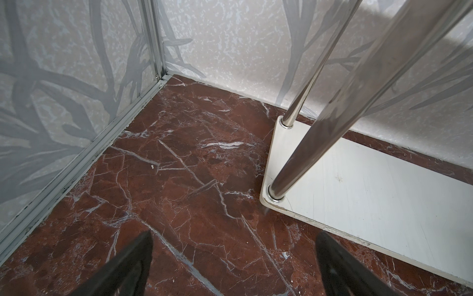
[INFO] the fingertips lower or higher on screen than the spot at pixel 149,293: higher
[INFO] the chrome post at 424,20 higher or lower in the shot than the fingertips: higher
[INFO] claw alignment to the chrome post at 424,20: 0.09 m right / 0.10 m up
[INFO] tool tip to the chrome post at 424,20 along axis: 0.04 m
